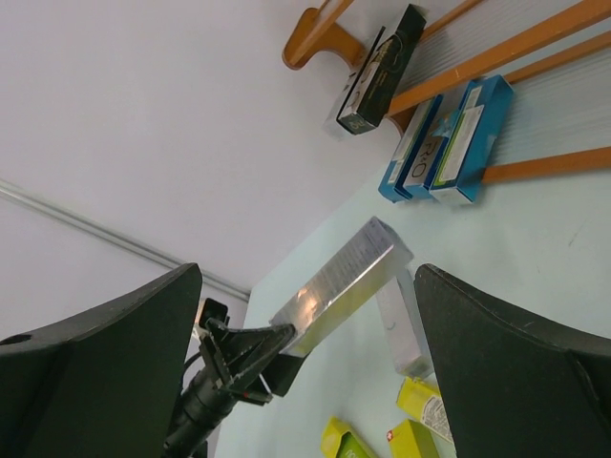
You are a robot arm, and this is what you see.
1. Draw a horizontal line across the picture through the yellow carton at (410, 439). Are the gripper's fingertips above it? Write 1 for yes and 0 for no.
1
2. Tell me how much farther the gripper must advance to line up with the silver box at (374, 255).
121 millimeters
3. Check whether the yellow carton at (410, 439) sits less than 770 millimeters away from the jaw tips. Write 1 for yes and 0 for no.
1
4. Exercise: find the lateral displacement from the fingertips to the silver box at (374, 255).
right: 62 millimeters
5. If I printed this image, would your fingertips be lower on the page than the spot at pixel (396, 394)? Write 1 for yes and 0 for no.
0
